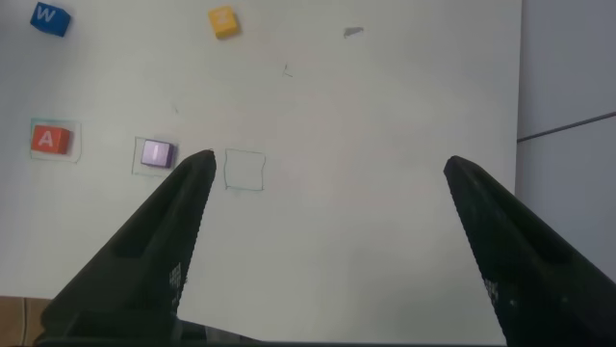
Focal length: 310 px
To put the block at <50, 136> dead centre, is aiming the camera a bit more to the right the correct fix?
no

If I push the block at <50, 136> from its right side, will it move toward the centre or away from the centre of the photo?
away from the centre

